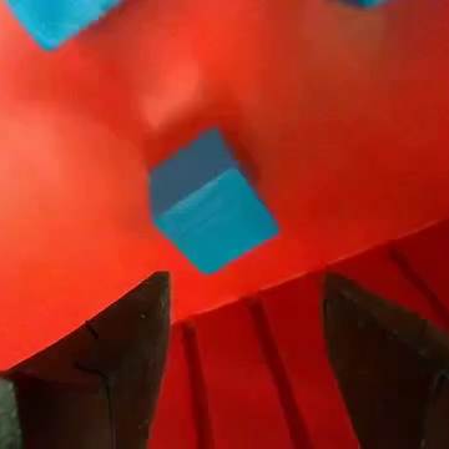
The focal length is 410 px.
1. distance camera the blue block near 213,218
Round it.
It's about 14cm away.
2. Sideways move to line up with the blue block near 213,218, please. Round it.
Something like 1cm left.
